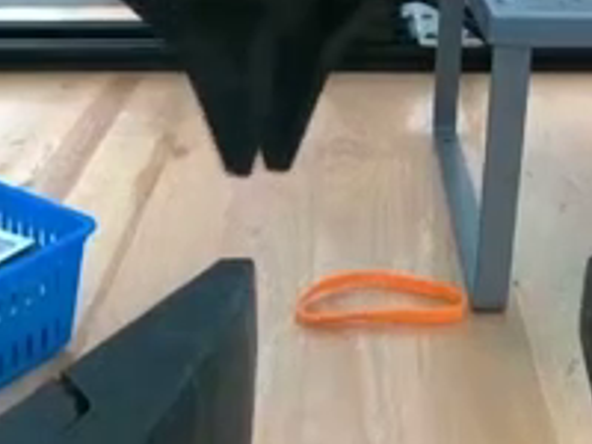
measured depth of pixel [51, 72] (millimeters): 737
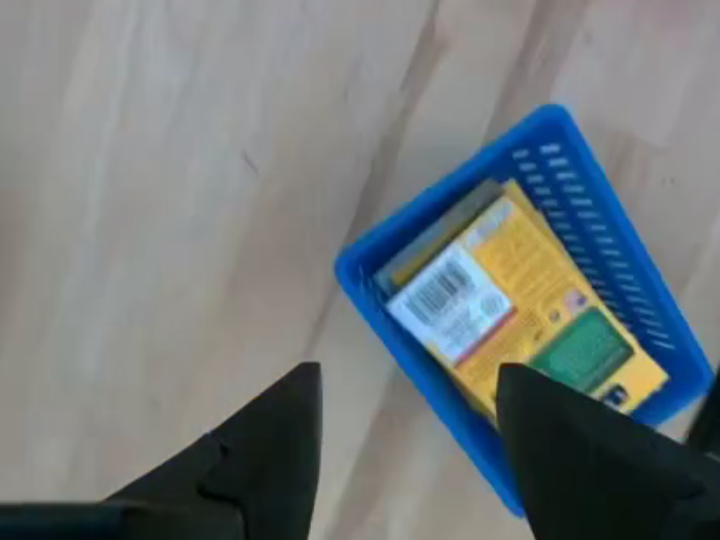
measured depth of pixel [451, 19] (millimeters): 267
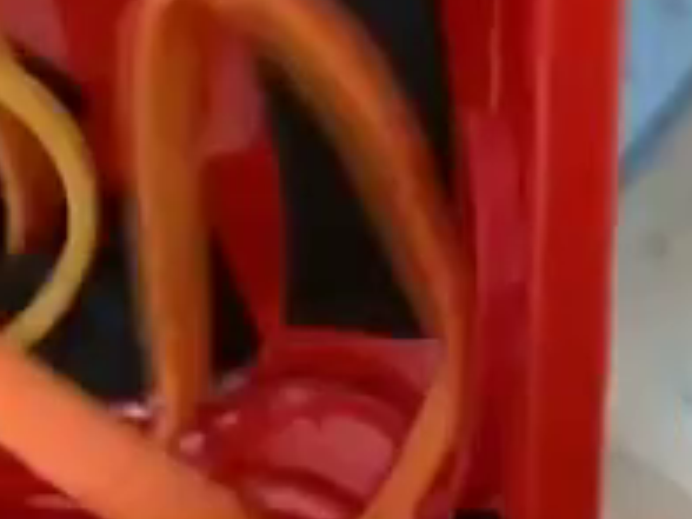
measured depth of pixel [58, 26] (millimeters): 179
